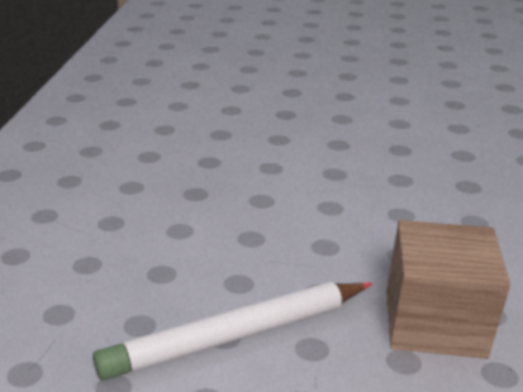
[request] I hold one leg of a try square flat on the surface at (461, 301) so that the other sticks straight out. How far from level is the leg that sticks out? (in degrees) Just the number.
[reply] 0
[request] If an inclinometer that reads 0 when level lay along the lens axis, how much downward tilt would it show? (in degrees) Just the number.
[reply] 31
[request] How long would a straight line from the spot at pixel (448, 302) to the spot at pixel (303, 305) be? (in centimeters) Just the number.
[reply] 5.9
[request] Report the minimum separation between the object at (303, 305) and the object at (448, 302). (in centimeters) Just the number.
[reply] 0.7
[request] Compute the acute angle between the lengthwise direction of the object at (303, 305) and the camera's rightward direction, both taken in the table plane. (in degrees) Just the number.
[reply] 27
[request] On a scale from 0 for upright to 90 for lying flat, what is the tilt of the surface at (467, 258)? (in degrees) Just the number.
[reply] 90
